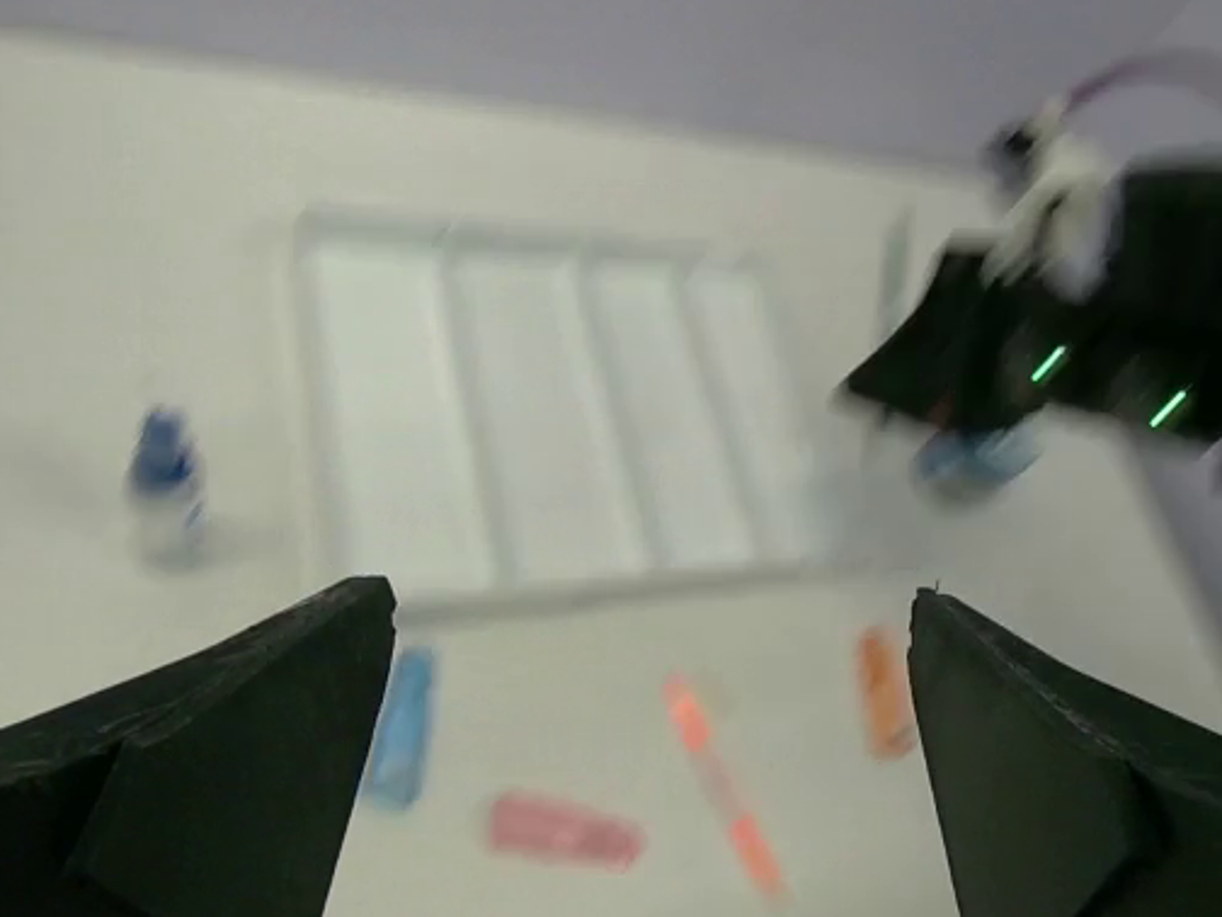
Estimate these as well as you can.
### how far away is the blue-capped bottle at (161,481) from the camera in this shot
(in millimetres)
About 426 mm

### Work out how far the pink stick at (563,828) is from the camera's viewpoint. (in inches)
About 19.8 in

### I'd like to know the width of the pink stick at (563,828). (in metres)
About 0.031 m

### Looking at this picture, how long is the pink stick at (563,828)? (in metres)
About 0.086 m

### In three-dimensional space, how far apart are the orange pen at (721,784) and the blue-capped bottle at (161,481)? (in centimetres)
About 33.5 cm

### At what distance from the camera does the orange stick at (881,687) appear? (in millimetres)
About 627 mm

